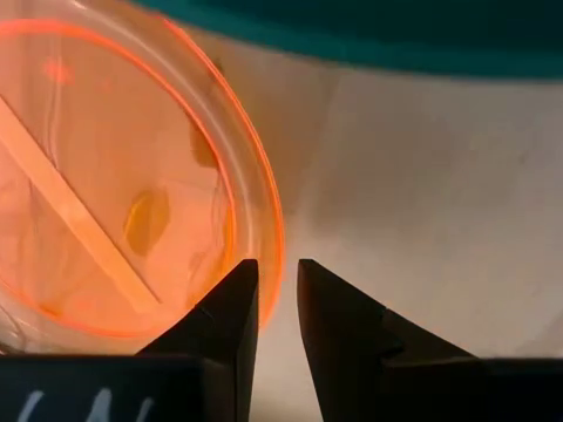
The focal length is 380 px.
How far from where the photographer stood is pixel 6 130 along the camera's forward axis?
123 millimetres

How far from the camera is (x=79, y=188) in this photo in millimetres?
127

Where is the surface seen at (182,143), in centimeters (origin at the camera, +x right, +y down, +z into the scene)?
(-3.0, -2.1, 11.4)

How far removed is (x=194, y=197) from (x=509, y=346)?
10.6 centimetres

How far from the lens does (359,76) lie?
102 millimetres

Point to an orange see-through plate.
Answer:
[69,176]

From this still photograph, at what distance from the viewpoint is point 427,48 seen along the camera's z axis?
97 millimetres

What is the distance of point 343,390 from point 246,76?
0.08 meters

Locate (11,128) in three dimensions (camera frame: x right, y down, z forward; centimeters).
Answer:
(-9.3, -2.9, 12.2)

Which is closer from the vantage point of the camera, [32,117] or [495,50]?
[495,50]

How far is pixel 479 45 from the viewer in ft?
0.31

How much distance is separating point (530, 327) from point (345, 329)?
0.07 meters

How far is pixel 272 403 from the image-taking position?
14.2 centimetres

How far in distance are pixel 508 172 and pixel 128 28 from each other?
109mm

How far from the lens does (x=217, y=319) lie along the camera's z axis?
0.07m

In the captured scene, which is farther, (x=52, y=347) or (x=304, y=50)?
(x=52, y=347)

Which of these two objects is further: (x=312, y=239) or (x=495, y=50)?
(x=312, y=239)

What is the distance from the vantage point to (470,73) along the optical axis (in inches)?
3.87
